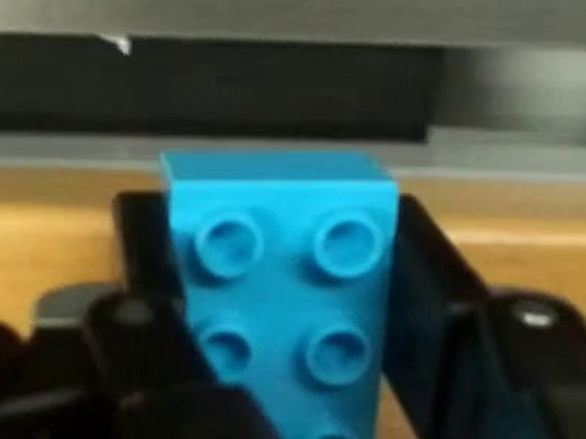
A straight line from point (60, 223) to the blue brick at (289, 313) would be 1.6 in long.
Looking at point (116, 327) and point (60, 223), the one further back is point (60, 223).
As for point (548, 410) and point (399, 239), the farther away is point (399, 239).
